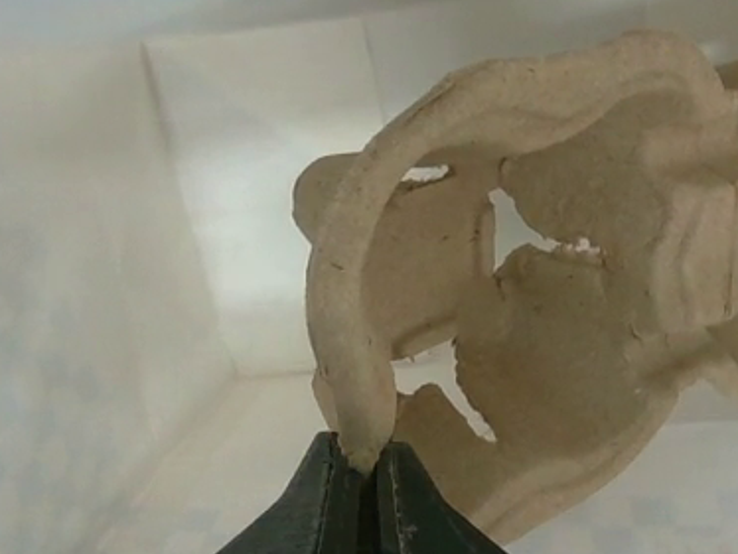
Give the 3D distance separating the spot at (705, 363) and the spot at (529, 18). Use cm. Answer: 14.7 cm
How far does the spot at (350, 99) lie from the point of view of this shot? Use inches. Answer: 12.2 in
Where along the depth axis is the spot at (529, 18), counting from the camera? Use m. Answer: 0.278 m
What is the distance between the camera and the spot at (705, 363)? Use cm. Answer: 18.4 cm
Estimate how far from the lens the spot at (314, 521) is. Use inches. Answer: 3.8 in
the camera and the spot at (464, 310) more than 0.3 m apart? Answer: Nope
